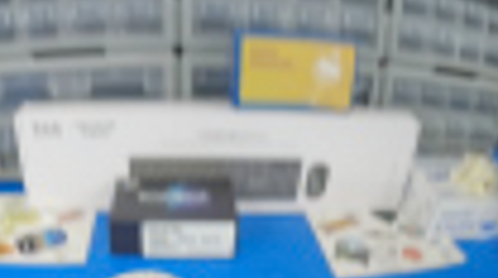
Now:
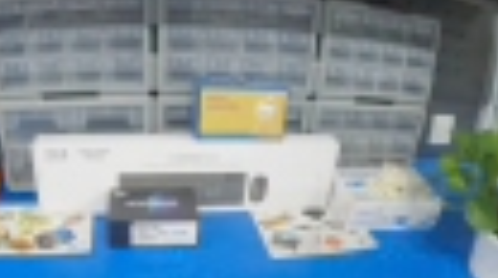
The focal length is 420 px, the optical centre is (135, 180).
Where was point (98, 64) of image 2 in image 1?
[103, 12]
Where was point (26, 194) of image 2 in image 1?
[13, 183]
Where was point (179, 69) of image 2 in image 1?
[211, 17]
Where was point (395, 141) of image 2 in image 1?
[475, 126]
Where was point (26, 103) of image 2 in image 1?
[13, 64]
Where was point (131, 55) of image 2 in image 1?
out of view
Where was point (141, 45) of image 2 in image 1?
out of view
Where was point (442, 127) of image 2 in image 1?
out of view
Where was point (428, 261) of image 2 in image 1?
out of view
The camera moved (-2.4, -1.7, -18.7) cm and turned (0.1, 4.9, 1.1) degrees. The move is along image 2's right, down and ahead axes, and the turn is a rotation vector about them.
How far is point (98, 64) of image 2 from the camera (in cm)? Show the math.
In image 1: (103, 12)
Lens distortion: too large to triangulate
Estimated depth ≈ 68.7 cm
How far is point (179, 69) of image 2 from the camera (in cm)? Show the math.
In image 1: (211, 17)
Lens distortion: too large to triangulate
Estimated depth ≈ 68.5 cm
